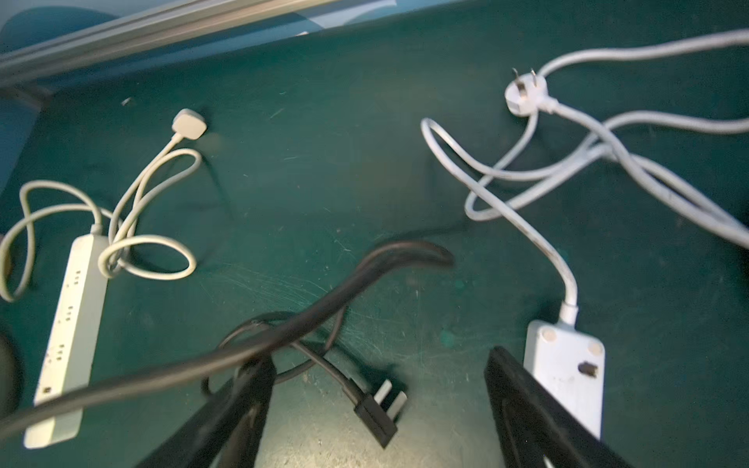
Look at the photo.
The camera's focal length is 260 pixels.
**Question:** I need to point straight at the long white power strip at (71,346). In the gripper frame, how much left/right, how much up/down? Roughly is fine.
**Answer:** left: 0.37 metres; down: 0.18 metres

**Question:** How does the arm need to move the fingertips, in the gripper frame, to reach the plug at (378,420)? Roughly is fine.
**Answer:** right: 0.00 metres; down: 0.14 metres; forward: 0.06 metres

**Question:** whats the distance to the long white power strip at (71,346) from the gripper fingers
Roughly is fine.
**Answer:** 0.44 metres

